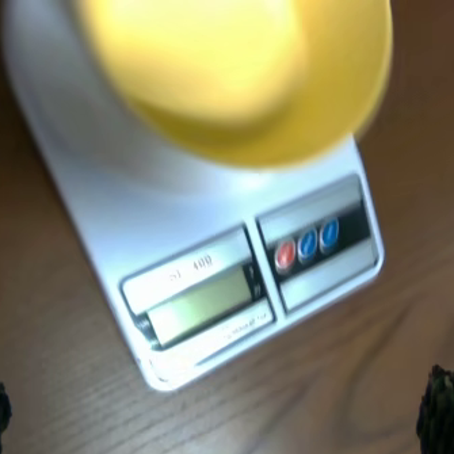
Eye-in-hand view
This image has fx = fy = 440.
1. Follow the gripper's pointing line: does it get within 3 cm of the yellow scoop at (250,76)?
nope
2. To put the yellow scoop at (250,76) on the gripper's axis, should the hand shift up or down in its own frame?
Up.
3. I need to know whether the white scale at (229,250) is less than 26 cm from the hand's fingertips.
yep
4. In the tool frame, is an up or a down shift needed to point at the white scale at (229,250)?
Down.
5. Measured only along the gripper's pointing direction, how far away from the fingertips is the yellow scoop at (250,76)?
Approx. 138 mm.
